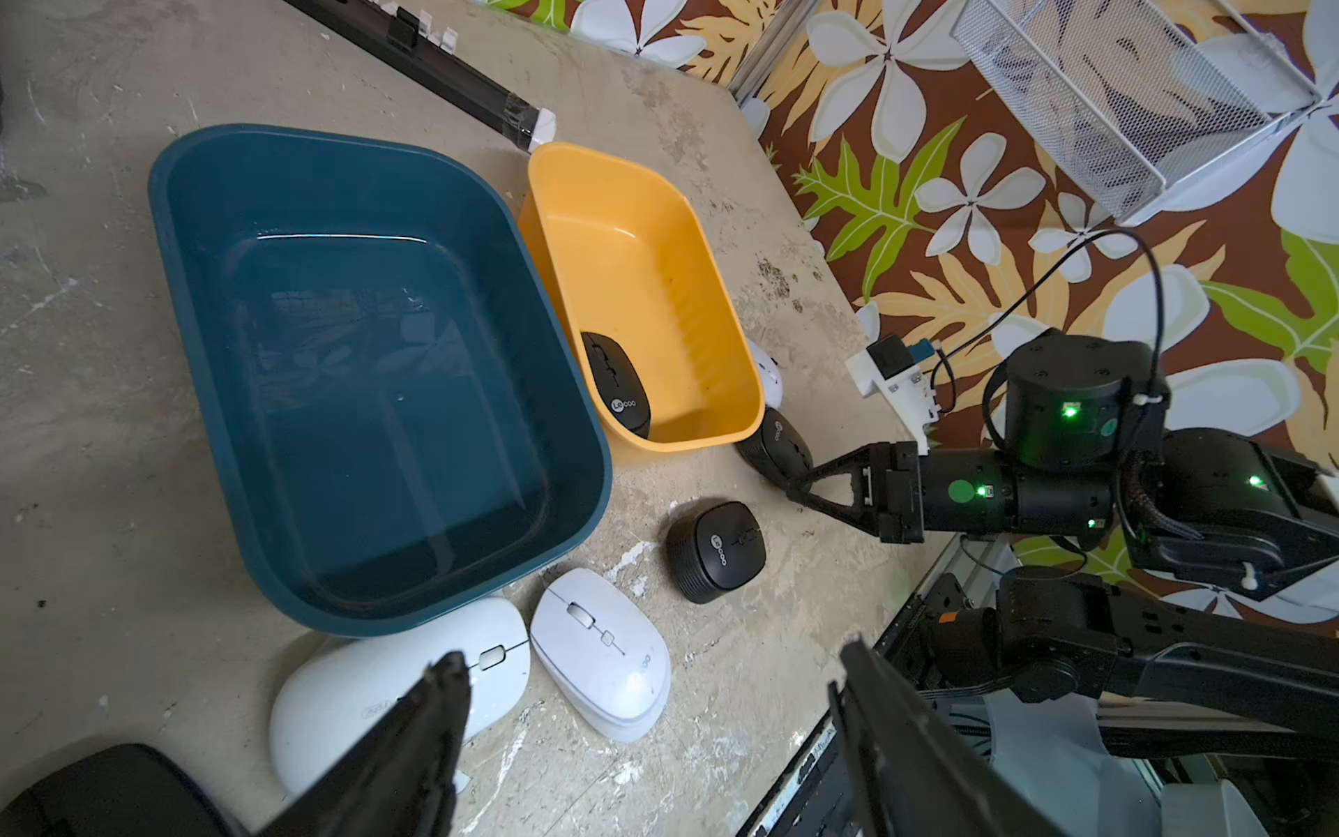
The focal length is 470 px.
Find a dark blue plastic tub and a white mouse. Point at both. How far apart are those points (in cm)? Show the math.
Dark blue plastic tub: pixel (406, 440), depth ≈ 27.4 cm
White mouse: pixel (602, 649), depth ≈ 26.5 cm
Offset across the image ≈ 15.9 cm
Depth offset = 27.4 - 26.5 = 0.9 cm
Straight-line distance = sqrt(offset across the image^2 + depth offset^2) = sqrt(15.9^2 + 0.9^2) = 15.9 cm
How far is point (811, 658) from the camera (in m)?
0.387
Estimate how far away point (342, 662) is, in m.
0.207
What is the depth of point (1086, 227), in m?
0.551
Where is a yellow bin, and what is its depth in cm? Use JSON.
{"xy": [611, 231], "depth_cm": 44.2}
